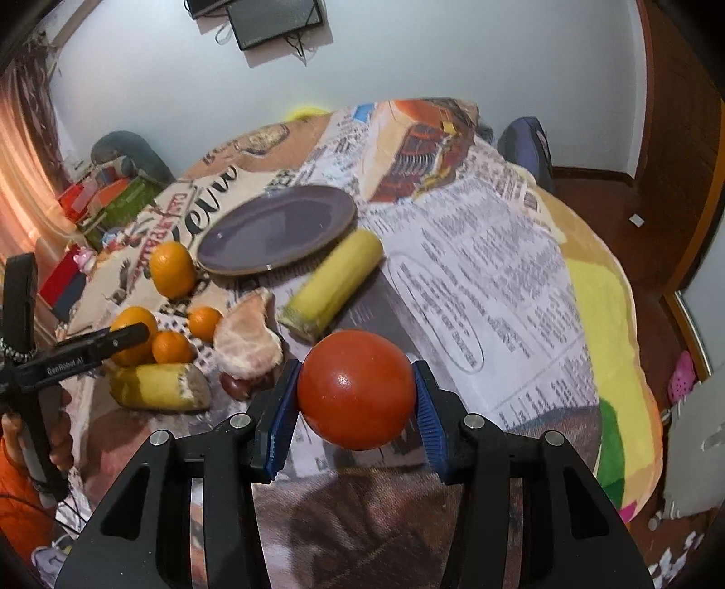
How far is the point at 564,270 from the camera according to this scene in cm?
19.6

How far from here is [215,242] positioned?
0.312m

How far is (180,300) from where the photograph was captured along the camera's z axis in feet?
0.927

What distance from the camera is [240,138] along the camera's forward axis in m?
0.553

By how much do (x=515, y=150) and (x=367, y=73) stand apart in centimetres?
77.1

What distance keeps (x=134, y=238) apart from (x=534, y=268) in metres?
0.592

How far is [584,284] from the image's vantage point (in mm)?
189

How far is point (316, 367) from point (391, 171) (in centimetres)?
34.1

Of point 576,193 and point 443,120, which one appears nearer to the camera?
point 443,120

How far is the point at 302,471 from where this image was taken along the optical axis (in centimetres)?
14.3

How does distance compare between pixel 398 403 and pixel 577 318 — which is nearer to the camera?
pixel 398 403

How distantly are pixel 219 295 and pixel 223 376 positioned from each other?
4.46 inches

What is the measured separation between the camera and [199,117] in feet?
3.546

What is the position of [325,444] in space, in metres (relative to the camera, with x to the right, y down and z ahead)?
(-0.018, 0.089, 0.155)

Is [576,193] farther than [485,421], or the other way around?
[576,193]

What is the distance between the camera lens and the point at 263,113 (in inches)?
43.95

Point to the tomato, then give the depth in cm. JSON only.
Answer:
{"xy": [356, 388], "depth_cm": 8.9}

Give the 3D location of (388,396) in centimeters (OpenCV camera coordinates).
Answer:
(1.1, 3.2, 8.9)
